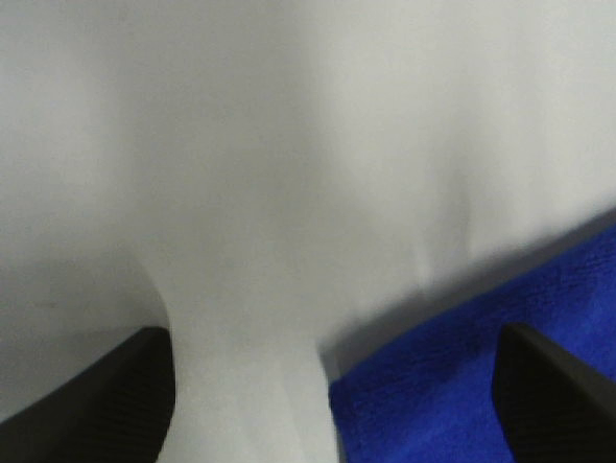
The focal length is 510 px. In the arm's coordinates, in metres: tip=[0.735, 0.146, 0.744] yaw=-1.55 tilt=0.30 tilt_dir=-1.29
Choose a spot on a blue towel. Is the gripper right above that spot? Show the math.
Blue towel: pixel (413, 412)
Spot straight below the gripper: (312, 329)
Offset right in the picture ≈ 0.027 m
Offset up in the picture ≈ -0.024 m
Picture right, in the arm's axes = (cos(yaw), sin(yaw)) = (cos(-1.55), sin(-1.55)) = (0.021, -1.000)
Picture up, in the arm's axes = (-sin(yaw), cos(yaw)) = (1.000, 0.021)
Move = offset right × picture right + offset up × picture up = 0.027 × (0.021, -1.000) + (-0.024) × (1.000, 0.021) = (-0.023, -0.028) m
Target = tip + move = (0.735, 0.146) + (-0.023, -0.028) = (0.712, 0.118) m
Distance to move = √((-0.023)² + (-0.028)²) = 0.036 m
Lined up (within 0.02 m)? 0.036 ≥ 0.02, so no
